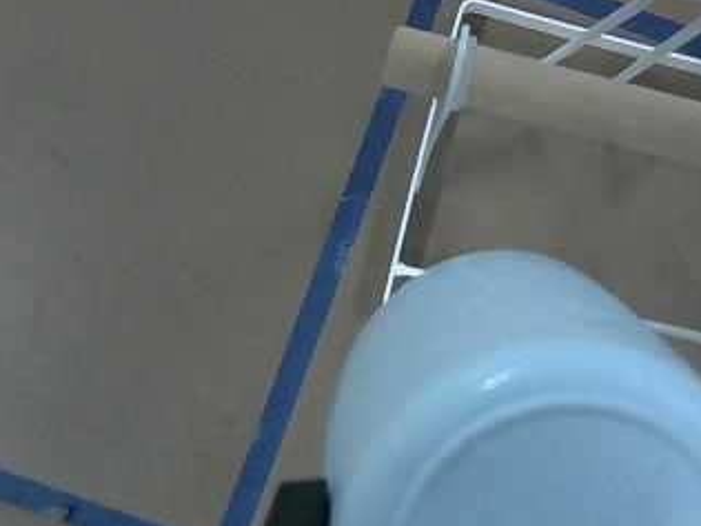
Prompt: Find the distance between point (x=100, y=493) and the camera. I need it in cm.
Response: The distance between the lens and point (x=100, y=493) is 38.2 centimetres.

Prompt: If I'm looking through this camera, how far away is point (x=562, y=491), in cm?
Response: Seen from the camera, point (x=562, y=491) lies at a depth of 12.9 centimetres.

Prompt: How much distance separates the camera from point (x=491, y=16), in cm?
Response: Point (x=491, y=16) is at a depth of 38.0 centimetres.

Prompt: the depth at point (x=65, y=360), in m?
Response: In this image, the depth of point (x=65, y=360) is roughly 0.385 metres.

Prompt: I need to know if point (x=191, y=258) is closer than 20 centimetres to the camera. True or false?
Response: false

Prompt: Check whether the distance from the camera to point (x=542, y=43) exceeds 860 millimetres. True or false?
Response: false

